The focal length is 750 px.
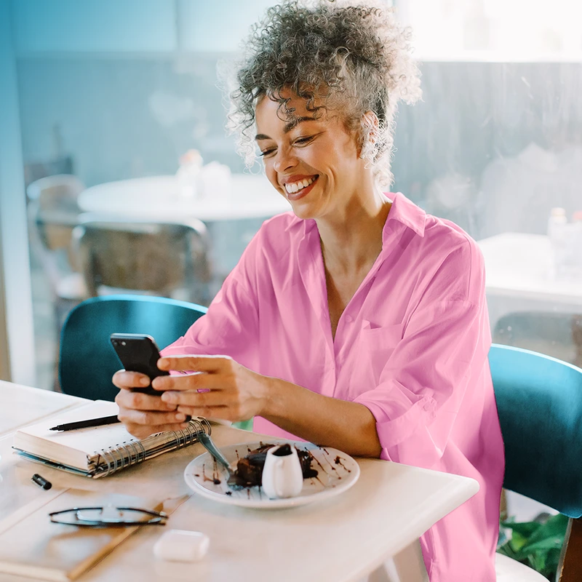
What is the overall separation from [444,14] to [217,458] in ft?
5.14

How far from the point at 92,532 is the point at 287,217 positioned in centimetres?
93

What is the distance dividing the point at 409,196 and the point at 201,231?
0.79 meters

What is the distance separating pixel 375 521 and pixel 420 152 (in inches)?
59.3

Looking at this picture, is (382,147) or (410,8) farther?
(410,8)

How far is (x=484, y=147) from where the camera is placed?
215 centimetres

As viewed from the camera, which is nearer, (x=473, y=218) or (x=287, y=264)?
(x=287, y=264)

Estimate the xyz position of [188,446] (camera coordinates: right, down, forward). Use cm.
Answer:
(-17, 26, 124)

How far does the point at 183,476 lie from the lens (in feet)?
3.64

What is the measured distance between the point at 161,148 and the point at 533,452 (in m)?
1.87

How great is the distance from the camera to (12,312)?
3.09m

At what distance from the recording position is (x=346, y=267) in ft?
5.09

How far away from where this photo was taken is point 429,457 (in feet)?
4.31

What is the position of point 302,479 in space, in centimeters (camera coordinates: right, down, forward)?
(2, 26, 102)

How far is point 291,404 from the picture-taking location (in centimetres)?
121

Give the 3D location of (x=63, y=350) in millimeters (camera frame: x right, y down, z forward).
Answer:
(-578, 151, 1909)

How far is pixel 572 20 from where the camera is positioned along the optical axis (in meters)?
1.97

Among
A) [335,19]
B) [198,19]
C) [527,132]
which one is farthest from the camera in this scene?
[198,19]

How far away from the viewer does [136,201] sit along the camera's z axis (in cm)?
283

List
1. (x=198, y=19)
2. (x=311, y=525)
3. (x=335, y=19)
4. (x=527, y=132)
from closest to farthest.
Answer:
(x=311, y=525) → (x=335, y=19) → (x=527, y=132) → (x=198, y=19)

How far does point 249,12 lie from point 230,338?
55.3 inches

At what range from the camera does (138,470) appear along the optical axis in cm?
115
